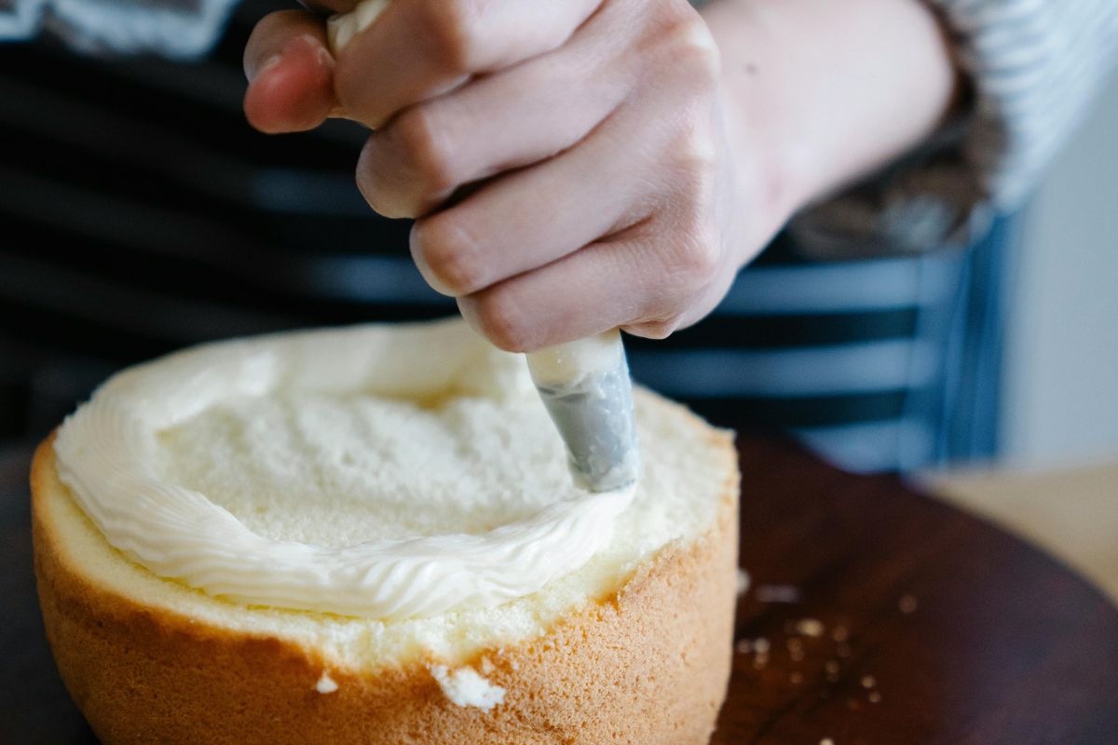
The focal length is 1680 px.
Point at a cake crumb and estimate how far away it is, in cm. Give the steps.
Pixel: (468, 687)
Edges: (430, 671), (503, 703)
Span in the image = sqrt((503 - 430)**2 + (703 - 671)**2) = 80 px
Physical span ~ 1.6 cm
Distance from the camera = focal length * physical span / span in the image = 1680 * 1.6 / 80 = 33.6 cm
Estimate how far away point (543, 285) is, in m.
0.322
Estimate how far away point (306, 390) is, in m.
0.432
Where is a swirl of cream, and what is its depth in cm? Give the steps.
Pixel: (296, 566)
Edges: (60, 441), (609, 526)
Span in the image = sqrt((609 - 60)**2 + (526 - 441)**2) = 556 px
Physical span ~ 12.0 cm
Distance from the camera = focal length * physical span / span in the image = 1680 * 12.0 / 556 = 36.3 cm
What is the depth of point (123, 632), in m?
0.348
